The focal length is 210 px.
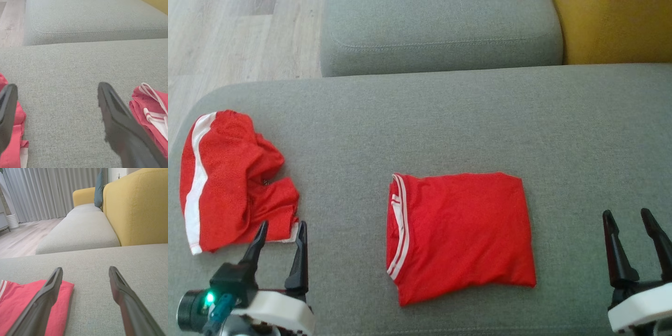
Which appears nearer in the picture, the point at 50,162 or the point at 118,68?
the point at 50,162

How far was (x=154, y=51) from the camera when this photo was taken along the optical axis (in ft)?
1.517

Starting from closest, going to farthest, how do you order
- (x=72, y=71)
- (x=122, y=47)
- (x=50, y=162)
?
(x=50, y=162) → (x=72, y=71) → (x=122, y=47)

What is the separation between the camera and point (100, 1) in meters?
0.852

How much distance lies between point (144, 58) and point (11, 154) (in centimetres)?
31.7

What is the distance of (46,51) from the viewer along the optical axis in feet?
1.468

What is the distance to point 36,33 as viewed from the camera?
0.658 m

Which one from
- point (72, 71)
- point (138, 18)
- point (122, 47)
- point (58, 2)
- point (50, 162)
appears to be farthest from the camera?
point (58, 2)

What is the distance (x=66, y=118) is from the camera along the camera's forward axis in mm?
280

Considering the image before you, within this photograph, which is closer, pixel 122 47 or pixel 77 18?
pixel 122 47

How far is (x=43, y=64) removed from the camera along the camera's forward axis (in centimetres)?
39.0

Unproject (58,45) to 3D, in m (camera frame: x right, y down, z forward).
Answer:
(-0.062, -0.096, 0.498)

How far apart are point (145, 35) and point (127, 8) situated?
0.532 feet

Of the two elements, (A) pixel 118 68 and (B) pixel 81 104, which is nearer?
(B) pixel 81 104

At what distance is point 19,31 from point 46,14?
33.72 inches

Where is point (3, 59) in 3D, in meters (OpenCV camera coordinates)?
(-0.166, -0.051, 0.408)

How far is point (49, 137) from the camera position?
25.5 centimetres

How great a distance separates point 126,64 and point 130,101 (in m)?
0.115

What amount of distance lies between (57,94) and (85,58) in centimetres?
13.0

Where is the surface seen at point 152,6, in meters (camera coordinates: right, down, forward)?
(0.296, -0.340, 0.920)

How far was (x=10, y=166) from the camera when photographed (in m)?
0.203

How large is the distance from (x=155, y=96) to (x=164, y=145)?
0.066 meters

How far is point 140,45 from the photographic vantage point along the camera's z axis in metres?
0.492
